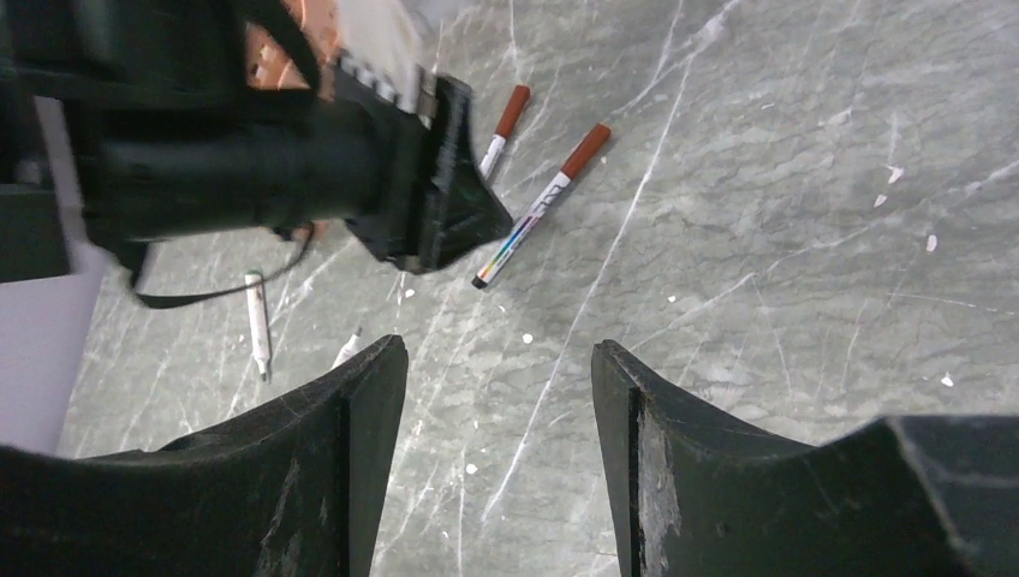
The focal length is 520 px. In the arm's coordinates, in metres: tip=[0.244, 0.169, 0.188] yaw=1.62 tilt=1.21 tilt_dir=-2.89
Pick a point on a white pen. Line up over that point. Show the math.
White pen: pixel (252, 279)
Spot straight below the gripper: (659, 397)
Error right in the image ~ -0.374 m
Error up in the image ~ 0.123 m
Image right, in the arm's axes = (cos(yaw), sin(yaw)) = (cos(1.62), sin(1.62)) = (-0.049, 0.999)
Image up, in the arm's axes = (-sin(yaw), cos(yaw)) = (-0.999, -0.049)
Move = error right * image right + error up * image up = -0.374 * (-0.049, 0.999) + 0.123 * (-0.999, -0.049) = (-0.105, -0.380) m
Goal = tip + move = (0.244, 0.169) + (-0.105, -0.380) = (0.139, -0.211) m
Length of the move = sqrt((-0.105)**2 + (-0.380)**2) = 0.394 m
Already lined up (within 0.02 m)? 0.394 >= 0.02, so no
